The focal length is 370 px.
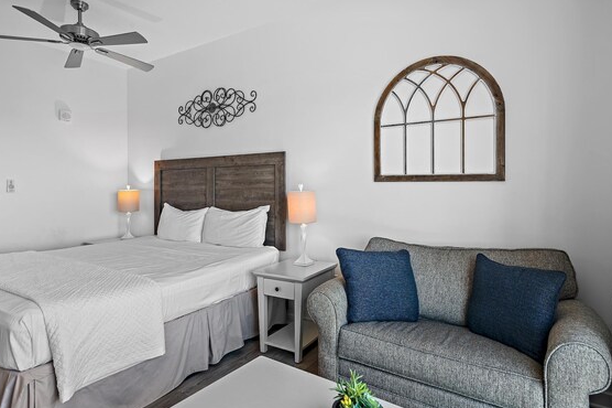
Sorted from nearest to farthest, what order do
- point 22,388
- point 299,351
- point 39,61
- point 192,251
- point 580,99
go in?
point 22,388 → point 580,99 → point 299,351 → point 192,251 → point 39,61

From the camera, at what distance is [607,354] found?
147 centimetres

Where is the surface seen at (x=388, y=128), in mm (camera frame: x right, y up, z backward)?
(626, 576, -2835)

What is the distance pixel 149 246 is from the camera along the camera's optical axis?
344cm

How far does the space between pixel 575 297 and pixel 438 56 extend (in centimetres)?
172

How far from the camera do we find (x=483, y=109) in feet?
8.10

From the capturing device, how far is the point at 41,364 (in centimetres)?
171

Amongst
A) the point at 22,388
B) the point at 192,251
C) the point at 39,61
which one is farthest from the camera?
the point at 39,61

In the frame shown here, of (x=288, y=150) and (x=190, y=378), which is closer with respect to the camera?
(x=190, y=378)

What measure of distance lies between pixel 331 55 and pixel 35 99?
119 inches

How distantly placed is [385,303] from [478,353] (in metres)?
0.54

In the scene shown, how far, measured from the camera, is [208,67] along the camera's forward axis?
152 inches

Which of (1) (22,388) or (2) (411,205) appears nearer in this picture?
(1) (22,388)

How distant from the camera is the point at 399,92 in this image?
2.78 m

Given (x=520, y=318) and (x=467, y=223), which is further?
(x=467, y=223)

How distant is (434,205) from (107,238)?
3.73 metres

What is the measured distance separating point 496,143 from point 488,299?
1.04 meters

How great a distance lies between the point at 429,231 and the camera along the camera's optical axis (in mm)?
2691

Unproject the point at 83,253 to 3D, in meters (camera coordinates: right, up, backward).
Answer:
(-1.85, -0.41, -3.07)

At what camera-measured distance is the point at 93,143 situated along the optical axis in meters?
4.25

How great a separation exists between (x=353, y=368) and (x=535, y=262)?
116 centimetres

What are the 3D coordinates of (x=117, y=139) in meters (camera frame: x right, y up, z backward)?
(-2.31, 0.79, -4.51)

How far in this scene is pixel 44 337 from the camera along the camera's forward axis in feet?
5.57
